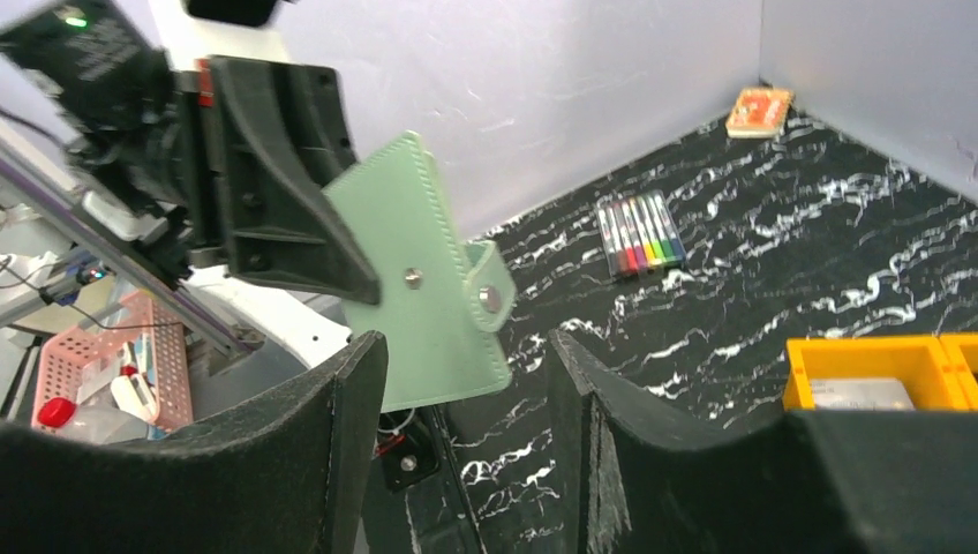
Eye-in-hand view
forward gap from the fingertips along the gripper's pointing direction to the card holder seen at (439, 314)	3 cm.
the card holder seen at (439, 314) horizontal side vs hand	Left.
